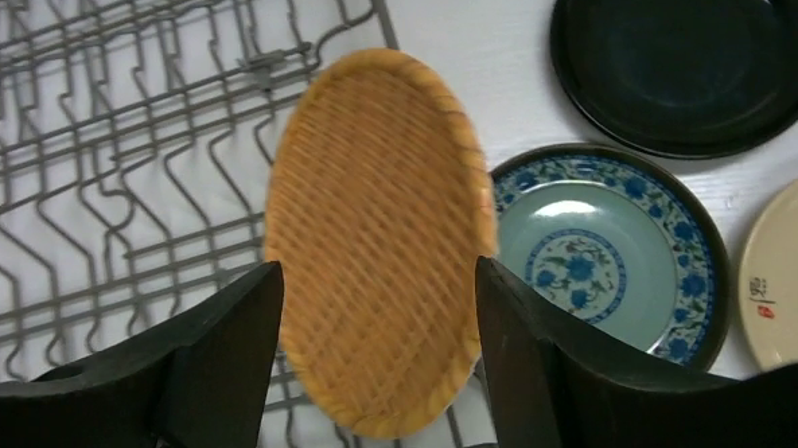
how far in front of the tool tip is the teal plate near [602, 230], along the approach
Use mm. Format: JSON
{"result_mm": 97}
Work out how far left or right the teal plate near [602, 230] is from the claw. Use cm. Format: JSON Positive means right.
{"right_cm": 12.0}
